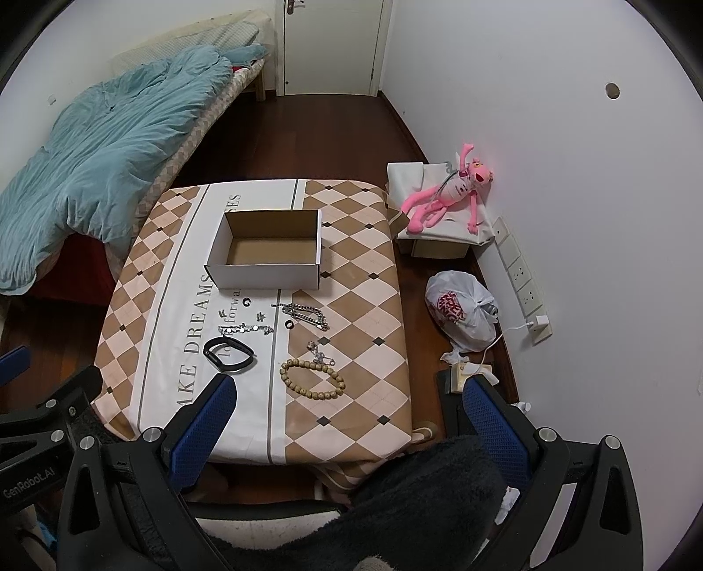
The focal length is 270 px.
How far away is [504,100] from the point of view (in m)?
0.623

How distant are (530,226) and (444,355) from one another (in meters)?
0.505

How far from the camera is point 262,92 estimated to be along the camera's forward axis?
177.4cm

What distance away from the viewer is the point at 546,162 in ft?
1.774

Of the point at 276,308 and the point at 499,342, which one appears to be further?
the point at 499,342

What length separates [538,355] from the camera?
2.146 ft

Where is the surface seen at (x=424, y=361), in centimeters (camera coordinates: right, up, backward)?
(25.1, -20.8, -86.1)

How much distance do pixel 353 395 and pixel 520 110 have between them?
3.057ft

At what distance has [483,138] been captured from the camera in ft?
2.633

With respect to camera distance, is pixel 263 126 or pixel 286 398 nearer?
pixel 286 398

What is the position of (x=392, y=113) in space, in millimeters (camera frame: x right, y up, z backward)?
(342, 1477, -1772)

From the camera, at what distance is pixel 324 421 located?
348mm

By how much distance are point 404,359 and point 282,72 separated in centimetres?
254.5

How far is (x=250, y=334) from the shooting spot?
1.309 ft

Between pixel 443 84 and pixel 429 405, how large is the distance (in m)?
1.428

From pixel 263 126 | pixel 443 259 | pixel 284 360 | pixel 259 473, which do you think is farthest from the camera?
pixel 263 126

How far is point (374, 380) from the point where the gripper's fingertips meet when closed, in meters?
0.268

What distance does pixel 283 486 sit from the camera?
2.055 ft

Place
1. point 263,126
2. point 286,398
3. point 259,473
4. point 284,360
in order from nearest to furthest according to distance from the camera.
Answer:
point 286,398 < point 284,360 < point 259,473 < point 263,126

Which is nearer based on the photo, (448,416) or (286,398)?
(286,398)

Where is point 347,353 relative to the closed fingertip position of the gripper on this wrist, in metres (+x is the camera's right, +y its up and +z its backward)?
(-0.003, -0.046, -0.270)

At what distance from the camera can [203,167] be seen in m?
1.300

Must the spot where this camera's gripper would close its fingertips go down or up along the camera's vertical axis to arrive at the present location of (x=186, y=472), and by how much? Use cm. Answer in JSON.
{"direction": "down", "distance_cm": 1.8}

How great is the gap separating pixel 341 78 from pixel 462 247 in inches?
81.38

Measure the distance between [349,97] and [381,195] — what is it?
2.120 meters

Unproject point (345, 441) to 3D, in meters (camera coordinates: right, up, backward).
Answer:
(-0.005, -0.196, -0.336)

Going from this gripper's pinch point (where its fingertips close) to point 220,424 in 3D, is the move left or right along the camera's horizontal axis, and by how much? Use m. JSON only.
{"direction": "left", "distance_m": 0.051}
